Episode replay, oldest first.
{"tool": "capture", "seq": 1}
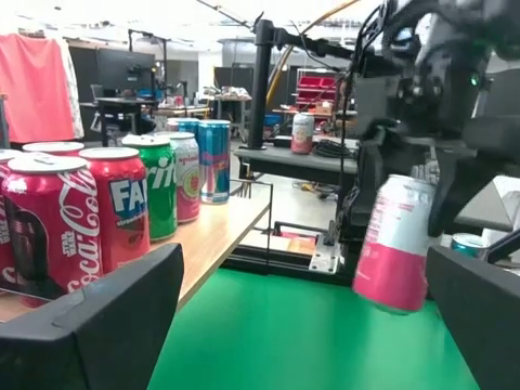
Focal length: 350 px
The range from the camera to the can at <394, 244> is 0.30 m.
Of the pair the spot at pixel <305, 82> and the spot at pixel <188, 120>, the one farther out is the spot at pixel <305, 82>.
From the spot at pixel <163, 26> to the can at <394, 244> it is 5.06 m.
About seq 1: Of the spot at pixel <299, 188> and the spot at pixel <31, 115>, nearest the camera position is the spot at pixel <299, 188>.
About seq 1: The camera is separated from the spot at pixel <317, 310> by 0.56 m.
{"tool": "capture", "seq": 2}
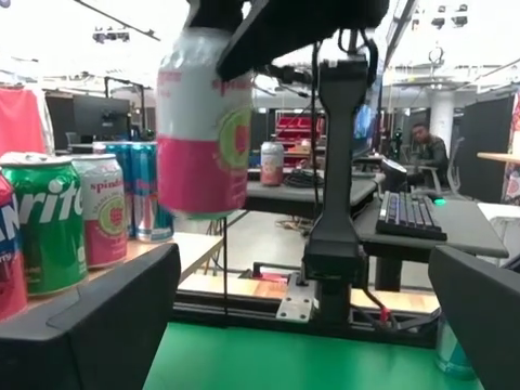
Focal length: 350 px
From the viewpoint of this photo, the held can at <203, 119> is 0.22 m away.
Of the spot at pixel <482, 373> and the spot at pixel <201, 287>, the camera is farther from the spot at pixel <201, 287>.
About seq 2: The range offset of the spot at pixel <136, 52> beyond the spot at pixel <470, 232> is 3.79 m.
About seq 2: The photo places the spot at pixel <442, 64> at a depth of 4.44 m.
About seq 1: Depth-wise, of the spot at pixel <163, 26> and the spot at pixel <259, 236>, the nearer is the spot at pixel <259, 236>.
